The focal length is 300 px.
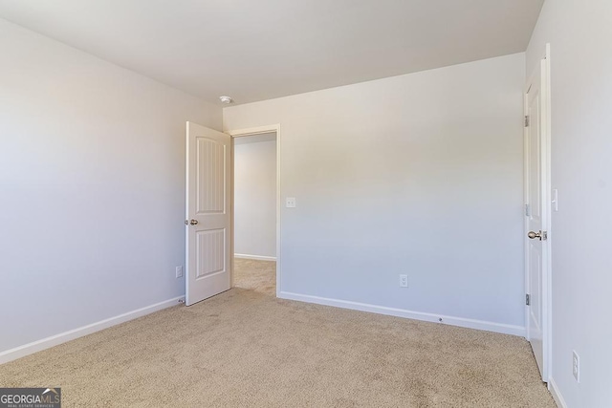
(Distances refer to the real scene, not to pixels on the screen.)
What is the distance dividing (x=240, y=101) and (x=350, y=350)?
2966 mm

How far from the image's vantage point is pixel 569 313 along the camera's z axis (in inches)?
58.3

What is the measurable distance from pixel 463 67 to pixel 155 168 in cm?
307

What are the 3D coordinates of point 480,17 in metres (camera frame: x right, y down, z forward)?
(1.16, -1.24, 2.02)

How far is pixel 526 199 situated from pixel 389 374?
1.70m

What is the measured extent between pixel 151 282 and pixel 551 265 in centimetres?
327

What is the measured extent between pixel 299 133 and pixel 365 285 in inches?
70.8

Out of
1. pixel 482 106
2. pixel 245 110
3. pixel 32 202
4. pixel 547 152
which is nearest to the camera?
pixel 547 152

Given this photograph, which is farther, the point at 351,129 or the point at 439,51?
the point at 351,129

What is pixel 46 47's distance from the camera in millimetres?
2264

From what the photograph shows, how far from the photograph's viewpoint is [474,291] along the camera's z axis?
2652 millimetres

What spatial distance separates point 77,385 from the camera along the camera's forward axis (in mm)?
1802

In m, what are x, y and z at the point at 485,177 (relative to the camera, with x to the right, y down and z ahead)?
(1.53, -0.23, 2.60)

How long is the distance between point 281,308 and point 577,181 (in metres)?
2.63

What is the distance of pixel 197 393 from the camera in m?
1.73

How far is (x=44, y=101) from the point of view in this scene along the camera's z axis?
2254 millimetres

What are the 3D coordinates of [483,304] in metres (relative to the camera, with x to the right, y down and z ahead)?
(1.53, 0.86, 2.62)

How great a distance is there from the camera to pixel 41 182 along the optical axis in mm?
2236

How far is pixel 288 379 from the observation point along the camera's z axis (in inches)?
73.5

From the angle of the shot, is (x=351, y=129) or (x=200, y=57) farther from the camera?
(x=351, y=129)

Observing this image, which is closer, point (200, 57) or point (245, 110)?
point (200, 57)

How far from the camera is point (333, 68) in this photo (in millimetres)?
2779

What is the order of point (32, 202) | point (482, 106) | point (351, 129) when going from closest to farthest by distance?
point (32, 202) < point (482, 106) < point (351, 129)
